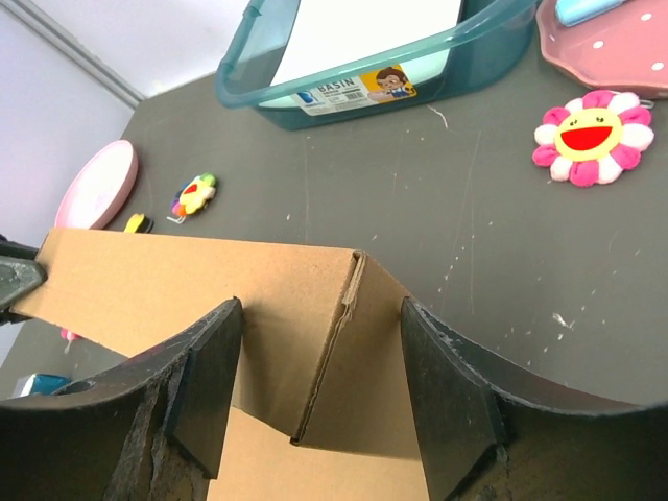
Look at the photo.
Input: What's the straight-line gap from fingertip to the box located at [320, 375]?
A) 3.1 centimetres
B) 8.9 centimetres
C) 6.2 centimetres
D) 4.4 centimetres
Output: A
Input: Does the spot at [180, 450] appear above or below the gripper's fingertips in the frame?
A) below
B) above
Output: A
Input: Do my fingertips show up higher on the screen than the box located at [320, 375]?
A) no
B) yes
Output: B
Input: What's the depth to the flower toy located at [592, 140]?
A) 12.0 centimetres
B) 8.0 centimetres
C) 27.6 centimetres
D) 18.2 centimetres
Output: C
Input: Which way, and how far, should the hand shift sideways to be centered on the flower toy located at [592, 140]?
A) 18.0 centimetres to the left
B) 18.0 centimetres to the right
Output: B
